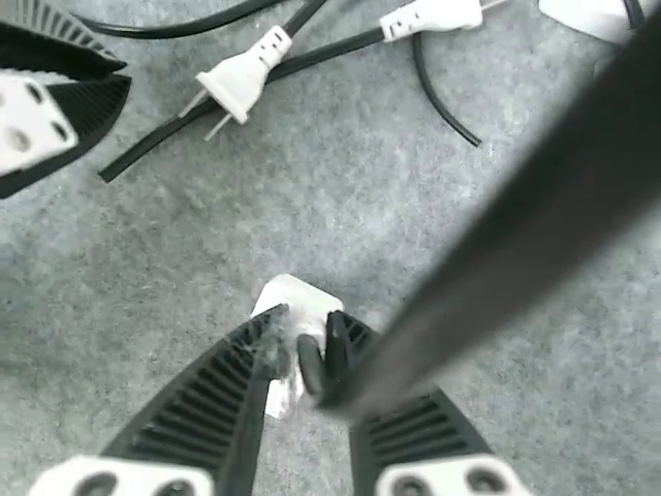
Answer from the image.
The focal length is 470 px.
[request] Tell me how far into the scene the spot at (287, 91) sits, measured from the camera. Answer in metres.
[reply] 0.205
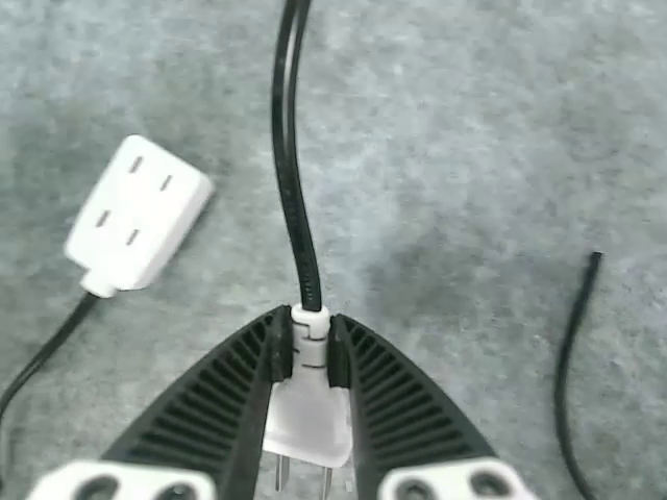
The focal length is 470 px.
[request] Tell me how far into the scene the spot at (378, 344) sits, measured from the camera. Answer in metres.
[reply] 0.116
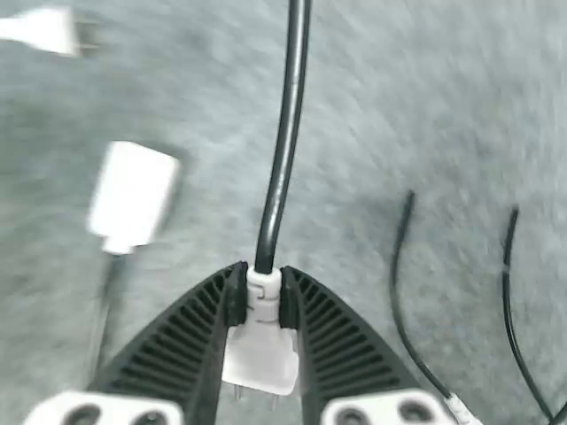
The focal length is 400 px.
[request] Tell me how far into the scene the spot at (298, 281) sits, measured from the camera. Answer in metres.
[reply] 0.121
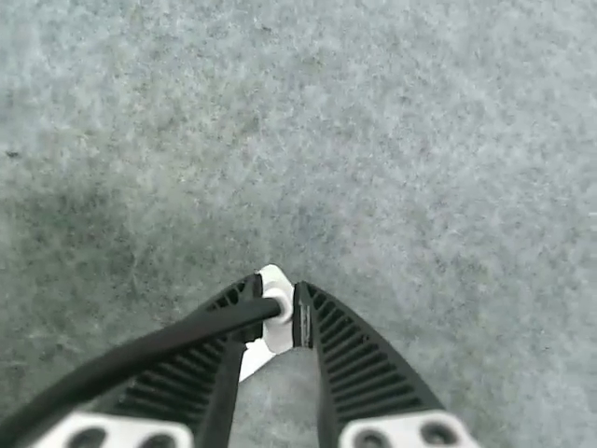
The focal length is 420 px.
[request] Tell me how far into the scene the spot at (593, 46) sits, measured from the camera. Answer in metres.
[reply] 0.259
